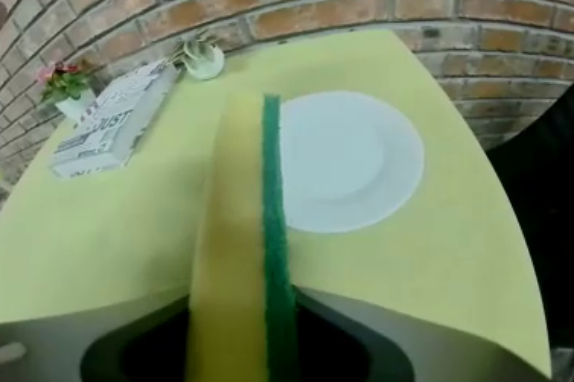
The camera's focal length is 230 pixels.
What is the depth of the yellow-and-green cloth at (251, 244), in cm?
10.7
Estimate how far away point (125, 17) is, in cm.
34.3
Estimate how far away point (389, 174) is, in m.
0.158
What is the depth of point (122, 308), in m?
0.072
